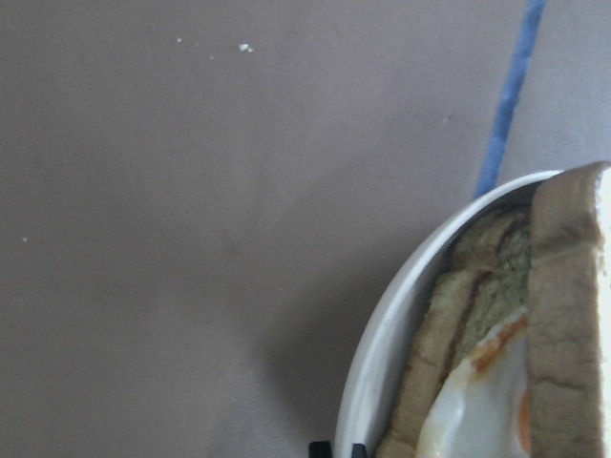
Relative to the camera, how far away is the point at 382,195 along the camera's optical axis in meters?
0.24

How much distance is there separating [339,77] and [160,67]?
0.280 feet

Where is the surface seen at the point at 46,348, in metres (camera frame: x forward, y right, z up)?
(0.188, -0.110, -0.050)

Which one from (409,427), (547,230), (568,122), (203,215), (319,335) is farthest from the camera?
(568,122)

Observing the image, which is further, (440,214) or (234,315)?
(440,214)

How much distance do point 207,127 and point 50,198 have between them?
0.238ft

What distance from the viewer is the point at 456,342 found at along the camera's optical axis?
16.5 centimetres

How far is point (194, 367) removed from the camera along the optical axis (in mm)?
209

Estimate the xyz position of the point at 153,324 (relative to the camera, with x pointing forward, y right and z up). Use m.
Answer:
(0.201, -0.069, -0.042)

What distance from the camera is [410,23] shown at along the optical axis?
0.23m

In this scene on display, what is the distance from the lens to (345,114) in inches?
8.89

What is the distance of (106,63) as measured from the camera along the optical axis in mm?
187

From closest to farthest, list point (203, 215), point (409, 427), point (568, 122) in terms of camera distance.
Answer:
point (409, 427)
point (203, 215)
point (568, 122)

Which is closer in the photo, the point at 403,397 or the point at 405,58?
the point at 403,397

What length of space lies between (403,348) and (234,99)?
13.3 centimetres

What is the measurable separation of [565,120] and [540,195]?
0.548 feet

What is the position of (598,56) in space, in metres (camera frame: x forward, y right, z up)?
(0.284, 0.188, 0.113)

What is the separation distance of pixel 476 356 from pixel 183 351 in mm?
128

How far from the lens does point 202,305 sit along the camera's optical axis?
0.21 metres

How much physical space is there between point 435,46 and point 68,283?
217 millimetres

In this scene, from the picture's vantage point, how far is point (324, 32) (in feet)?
0.71

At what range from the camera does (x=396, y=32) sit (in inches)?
9.11
